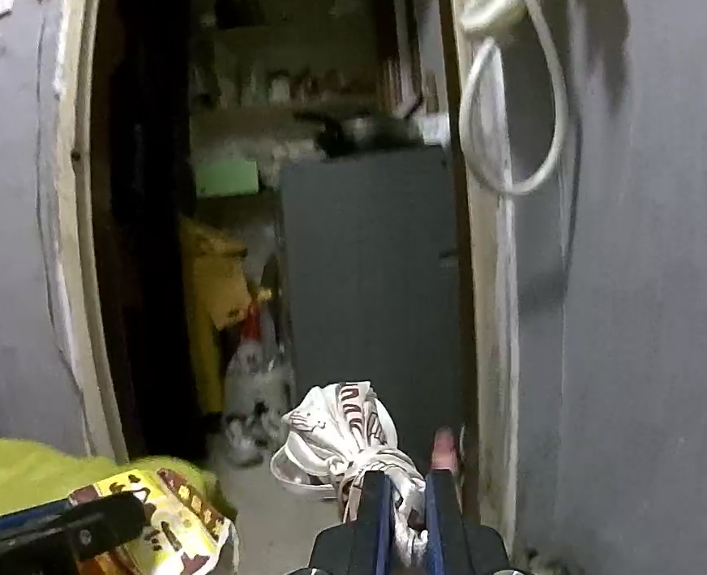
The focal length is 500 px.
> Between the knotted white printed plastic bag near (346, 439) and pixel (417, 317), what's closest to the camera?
knotted white printed plastic bag near (346, 439)
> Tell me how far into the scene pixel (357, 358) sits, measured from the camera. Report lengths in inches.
45.9
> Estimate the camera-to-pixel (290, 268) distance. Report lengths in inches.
44.4
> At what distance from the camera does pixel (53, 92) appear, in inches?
28.1
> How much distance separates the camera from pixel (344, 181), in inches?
44.6
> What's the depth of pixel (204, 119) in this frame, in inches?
76.3
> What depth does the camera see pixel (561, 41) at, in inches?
27.8
